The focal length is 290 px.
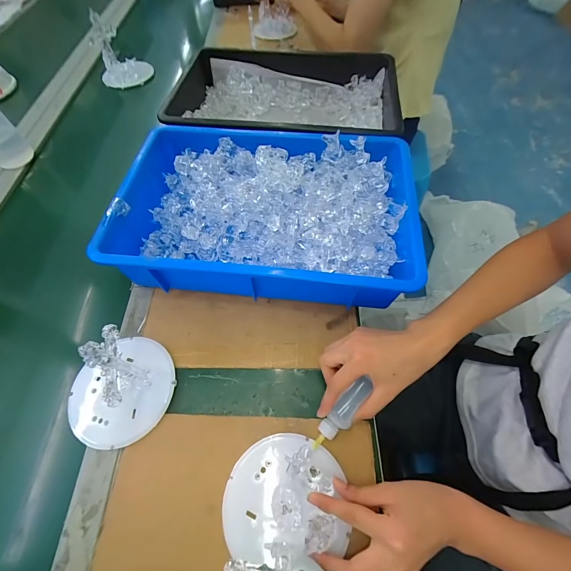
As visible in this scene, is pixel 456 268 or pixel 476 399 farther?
pixel 456 268

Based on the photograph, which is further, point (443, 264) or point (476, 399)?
point (443, 264)

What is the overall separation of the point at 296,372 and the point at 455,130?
6.896ft

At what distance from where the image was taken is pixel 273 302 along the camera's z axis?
41.5 centimetres

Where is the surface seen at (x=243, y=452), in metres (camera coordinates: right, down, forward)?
(-0.048, 0.189, 0.325)

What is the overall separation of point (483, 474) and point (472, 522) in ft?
0.48

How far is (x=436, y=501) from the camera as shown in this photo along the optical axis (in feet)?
0.88

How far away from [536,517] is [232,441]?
34.8 centimetres

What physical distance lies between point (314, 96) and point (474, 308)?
575 millimetres

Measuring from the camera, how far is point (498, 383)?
0.38 m

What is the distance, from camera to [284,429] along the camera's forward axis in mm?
335

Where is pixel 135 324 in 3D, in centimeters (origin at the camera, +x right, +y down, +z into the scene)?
(-21.4, 5.5, 40.7)

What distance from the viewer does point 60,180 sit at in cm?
70.3

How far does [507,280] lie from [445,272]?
98.1cm

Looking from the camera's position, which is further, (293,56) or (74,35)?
(74,35)

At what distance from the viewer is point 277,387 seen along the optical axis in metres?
0.36

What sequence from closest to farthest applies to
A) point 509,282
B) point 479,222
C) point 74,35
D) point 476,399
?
point 509,282, point 476,399, point 74,35, point 479,222

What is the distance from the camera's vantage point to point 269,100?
0.65 meters

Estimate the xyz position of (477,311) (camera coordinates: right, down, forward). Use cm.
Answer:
(21.9, 3.0, 32.6)

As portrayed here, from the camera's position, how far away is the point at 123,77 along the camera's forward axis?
0.76 meters

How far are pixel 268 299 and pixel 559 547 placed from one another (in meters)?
0.37

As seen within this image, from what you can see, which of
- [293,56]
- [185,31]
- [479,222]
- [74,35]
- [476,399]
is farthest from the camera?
[185,31]

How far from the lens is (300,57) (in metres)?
0.60
